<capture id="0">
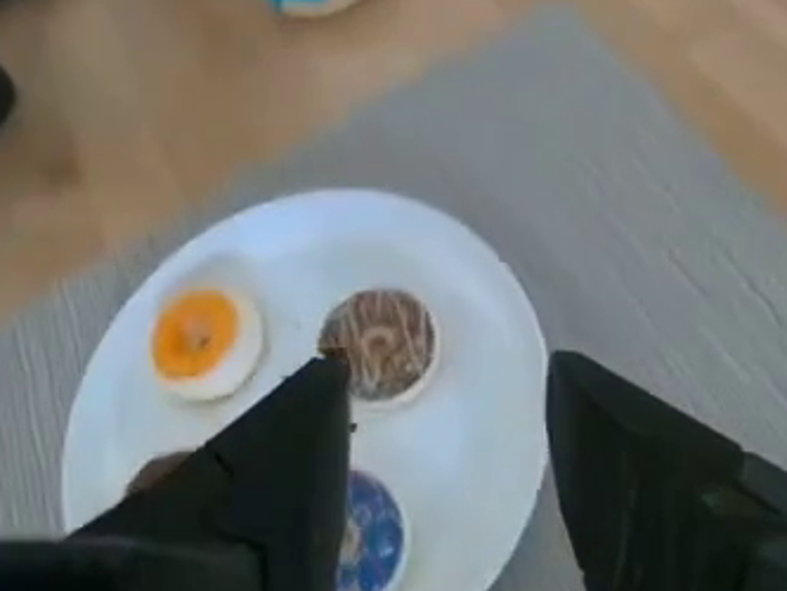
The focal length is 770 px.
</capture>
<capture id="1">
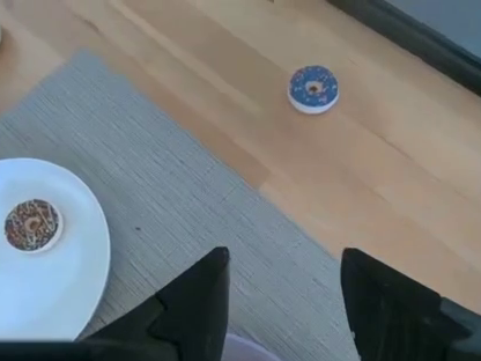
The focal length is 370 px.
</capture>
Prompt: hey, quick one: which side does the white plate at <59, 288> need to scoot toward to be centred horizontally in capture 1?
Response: Right.

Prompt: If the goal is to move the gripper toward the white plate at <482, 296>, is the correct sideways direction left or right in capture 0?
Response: Right.

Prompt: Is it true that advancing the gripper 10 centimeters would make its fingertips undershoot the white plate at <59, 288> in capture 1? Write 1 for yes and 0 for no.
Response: 1

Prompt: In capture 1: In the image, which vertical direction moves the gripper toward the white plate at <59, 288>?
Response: Down.

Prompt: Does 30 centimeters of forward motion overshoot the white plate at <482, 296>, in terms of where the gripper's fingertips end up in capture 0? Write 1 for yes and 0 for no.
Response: 1

